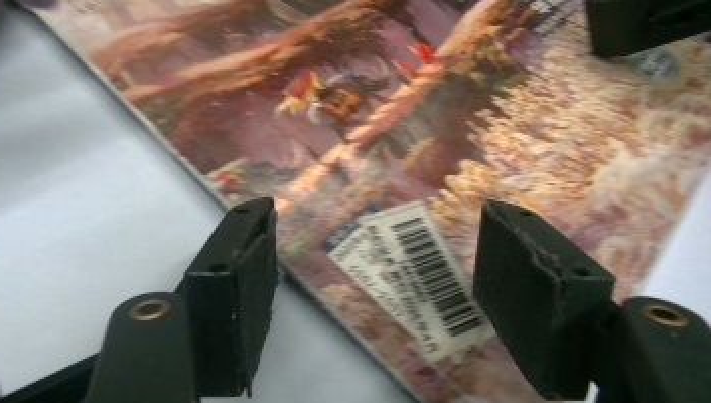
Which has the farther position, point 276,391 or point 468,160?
point 468,160

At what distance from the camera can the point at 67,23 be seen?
0.145m

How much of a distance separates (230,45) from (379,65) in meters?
0.052

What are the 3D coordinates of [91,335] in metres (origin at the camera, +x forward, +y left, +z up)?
(0.099, 0.062, -0.032)

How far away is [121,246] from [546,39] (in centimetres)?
16.4

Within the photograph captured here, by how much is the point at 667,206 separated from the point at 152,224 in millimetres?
148

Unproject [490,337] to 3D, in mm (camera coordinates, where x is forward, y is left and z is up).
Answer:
(109, -33, -34)

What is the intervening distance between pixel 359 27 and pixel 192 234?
0.099 metres

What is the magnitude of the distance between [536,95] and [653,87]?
0.045m

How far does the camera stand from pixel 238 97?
13.7cm

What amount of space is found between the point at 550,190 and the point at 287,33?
10.3 cm

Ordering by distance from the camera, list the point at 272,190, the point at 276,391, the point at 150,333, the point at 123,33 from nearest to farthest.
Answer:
the point at 150,333 < the point at 276,391 < the point at 272,190 < the point at 123,33

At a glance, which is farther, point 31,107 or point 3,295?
point 31,107

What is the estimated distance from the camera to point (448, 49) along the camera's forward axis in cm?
16.1

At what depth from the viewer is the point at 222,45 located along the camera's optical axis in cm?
14.9

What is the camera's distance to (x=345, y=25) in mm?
163

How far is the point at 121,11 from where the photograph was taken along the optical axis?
0.152 m

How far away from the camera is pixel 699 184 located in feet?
0.459

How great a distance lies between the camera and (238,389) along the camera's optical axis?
70mm

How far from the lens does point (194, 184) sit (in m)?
0.124

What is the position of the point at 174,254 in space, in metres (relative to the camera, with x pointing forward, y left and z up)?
(0.112, 0.048, -0.014)

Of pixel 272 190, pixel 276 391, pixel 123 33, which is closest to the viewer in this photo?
pixel 276 391

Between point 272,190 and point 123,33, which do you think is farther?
point 123,33
